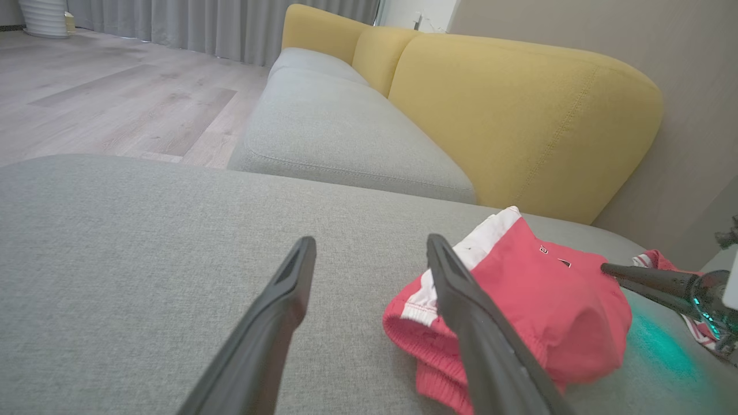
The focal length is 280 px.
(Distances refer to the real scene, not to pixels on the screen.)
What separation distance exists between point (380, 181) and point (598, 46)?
0.810 meters

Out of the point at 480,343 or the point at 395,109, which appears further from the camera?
the point at 395,109

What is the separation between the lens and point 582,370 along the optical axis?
173mm

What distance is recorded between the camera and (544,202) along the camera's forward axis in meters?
0.649

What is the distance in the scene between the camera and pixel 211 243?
0.242 m

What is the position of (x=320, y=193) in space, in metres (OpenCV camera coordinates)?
(-0.065, -0.036, 0.378)

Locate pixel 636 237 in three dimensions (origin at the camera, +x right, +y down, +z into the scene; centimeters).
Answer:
(65.5, 4.2, 66.5)

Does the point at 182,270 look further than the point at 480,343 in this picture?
Yes

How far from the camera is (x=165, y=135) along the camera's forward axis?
3.914 feet

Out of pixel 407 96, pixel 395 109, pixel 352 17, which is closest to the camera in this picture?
pixel 395 109

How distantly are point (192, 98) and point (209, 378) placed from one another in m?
2.081

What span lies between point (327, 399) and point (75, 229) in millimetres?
244

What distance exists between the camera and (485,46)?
844mm

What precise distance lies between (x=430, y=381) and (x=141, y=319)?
0.183 metres

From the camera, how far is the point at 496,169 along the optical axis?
2.283 ft

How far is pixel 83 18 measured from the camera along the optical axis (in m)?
2.572

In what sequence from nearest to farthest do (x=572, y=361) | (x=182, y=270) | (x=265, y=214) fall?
(x=572, y=361) → (x=182, y=270) → (x=265, y=214)

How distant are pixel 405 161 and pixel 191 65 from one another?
8.690ft

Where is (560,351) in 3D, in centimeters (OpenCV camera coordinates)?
(11.6, 8.0, 16.6)

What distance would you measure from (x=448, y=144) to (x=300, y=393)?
34.29 inches

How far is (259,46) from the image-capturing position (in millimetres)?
3090

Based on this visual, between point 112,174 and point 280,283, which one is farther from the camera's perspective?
point 112,174

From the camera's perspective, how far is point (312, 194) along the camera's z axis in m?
0.368
